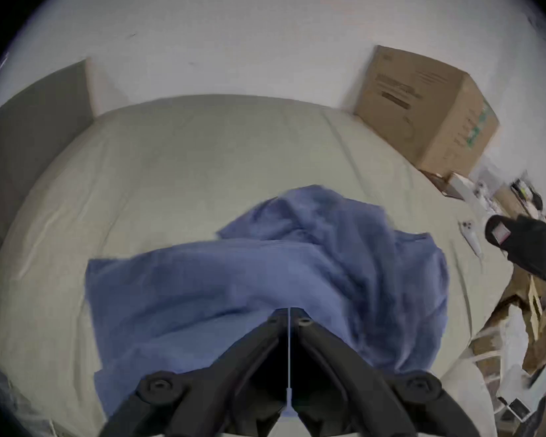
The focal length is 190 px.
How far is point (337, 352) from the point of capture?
0.059m

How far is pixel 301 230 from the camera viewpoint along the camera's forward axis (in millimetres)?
252

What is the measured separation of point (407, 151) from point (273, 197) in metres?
0.723

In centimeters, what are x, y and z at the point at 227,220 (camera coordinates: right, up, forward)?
(-6.7, -0.2, 27.4)

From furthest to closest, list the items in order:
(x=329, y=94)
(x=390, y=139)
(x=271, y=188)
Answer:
(x=329, y=94), (x=390, y=139), (x=271, y=188)

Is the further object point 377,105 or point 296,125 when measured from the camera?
point 377,105

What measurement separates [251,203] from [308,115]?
1.991 ft

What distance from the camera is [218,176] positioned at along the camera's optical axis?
13.39 inches

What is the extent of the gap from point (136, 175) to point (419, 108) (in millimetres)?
994

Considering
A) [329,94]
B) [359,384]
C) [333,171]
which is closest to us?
[359,384]

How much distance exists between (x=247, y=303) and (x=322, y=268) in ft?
0.312

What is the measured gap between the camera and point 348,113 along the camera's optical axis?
3.120 feet

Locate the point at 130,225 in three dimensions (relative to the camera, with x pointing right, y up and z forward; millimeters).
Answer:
(-221, -7, 239)

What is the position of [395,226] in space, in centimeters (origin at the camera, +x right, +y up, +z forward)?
(24.5, -1.3, 32.5)

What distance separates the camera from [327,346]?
64 mm

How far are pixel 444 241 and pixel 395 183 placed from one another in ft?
0.692

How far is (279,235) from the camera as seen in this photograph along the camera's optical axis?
0.250 m

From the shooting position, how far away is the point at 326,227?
24.6 cm

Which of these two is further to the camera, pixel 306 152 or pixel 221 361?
pixel 306 152

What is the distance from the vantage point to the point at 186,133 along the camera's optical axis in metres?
0.454

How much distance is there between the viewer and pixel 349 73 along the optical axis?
2.627ft

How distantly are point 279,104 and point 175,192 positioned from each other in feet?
2.260
